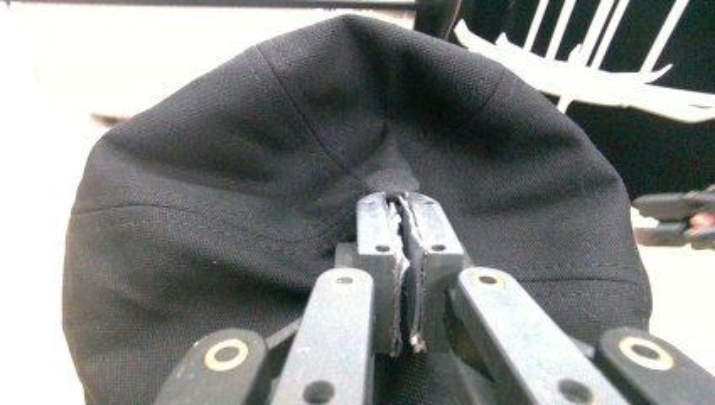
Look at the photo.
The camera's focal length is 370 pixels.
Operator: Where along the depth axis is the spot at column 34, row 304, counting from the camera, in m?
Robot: 0.303 m
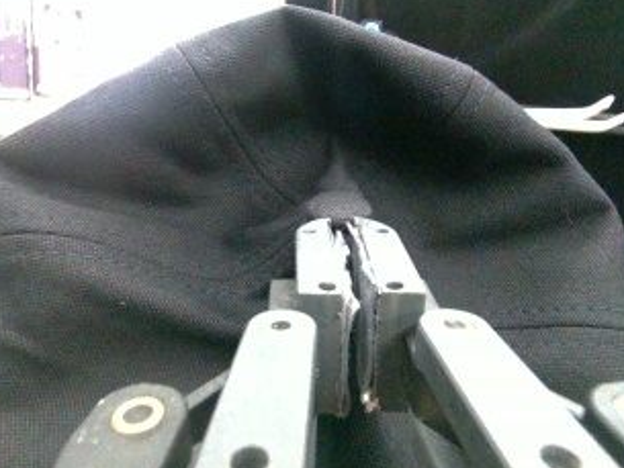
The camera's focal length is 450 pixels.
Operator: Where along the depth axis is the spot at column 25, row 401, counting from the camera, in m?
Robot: 0.104 m
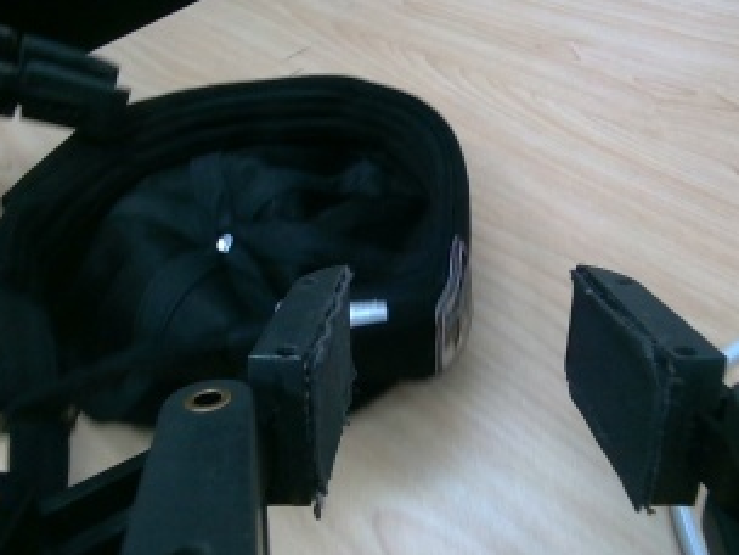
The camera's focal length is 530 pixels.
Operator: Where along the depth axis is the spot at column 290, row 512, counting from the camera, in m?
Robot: 0.178 m
